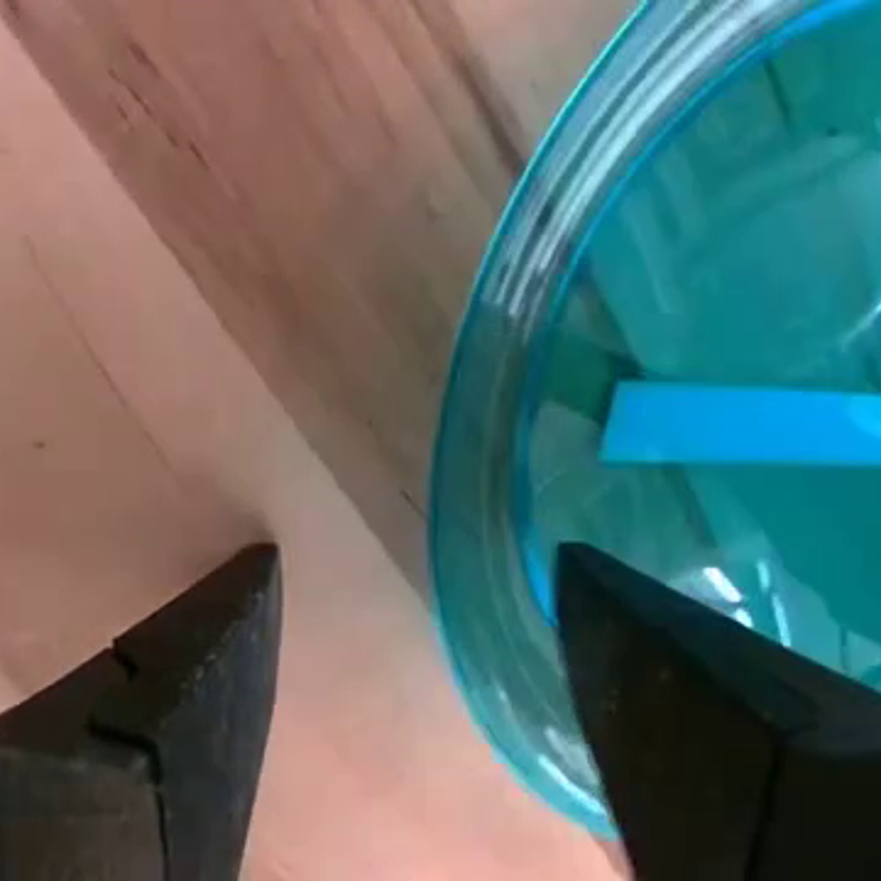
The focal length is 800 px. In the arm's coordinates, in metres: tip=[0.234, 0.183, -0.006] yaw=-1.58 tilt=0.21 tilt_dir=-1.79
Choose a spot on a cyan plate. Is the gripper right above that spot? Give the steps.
Cyan plate: pixel (701, 294)
Spot straight below the gripper: (410, 558)
Gap right in the image: about 0.040 m
Gap up in the image: about 0.036 m
Image right, in the arm's axes = (cos(yaw), sin(yaw)) = (cos(-1.58), sin(-1.58)) = (-0.009, -1.000)
Image up, in the arm's axes = (-sin(yaw), cos(yaw)) = (1.000, -0.009)
Move = gap right * image right + gap up * image up = 0.040 * (-0.009, -1.000) + 0.036 * (1.000, -0.009) = (0.036, -0.040) m
Goal = tip + move = (0.234, 0.183) + (0.036, -0.040) = (0.270, 0.143) m
Length of the move = sqrt(0.036^2 + (-0.040)^2) = 0.054 m
Lined up (within 0.02 m)? 0.054 >= 0.02, so no
